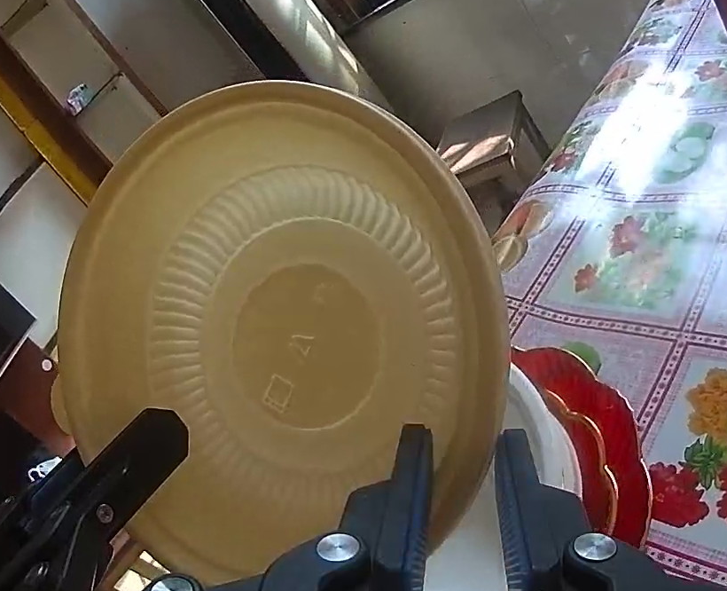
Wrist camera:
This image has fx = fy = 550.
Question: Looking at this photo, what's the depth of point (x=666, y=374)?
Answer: 26.4 cm

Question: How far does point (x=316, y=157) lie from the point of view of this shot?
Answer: 15.5 cm

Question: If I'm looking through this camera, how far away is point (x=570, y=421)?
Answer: 25.4 cm

